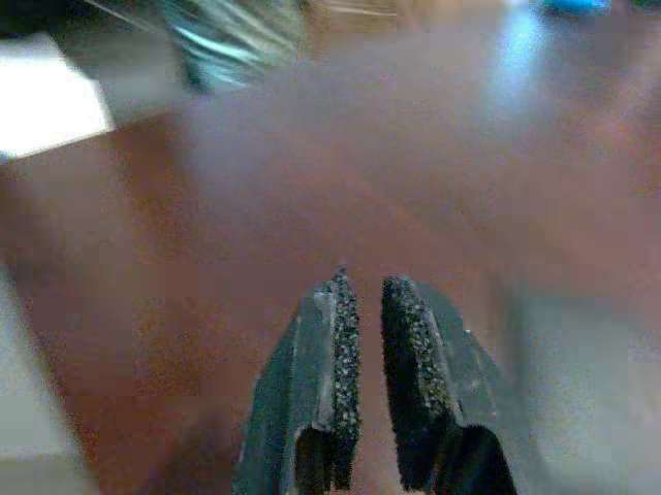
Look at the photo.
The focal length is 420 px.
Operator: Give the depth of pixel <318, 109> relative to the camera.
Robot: 317 millimetres
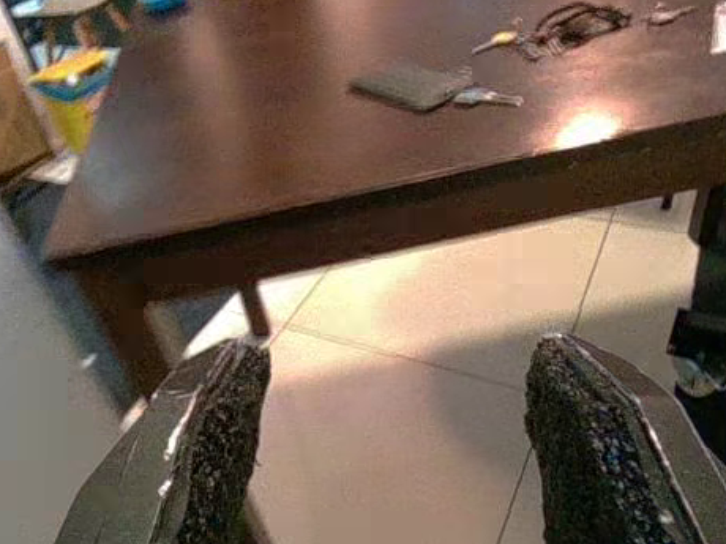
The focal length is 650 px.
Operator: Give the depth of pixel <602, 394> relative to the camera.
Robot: 88 millimetres
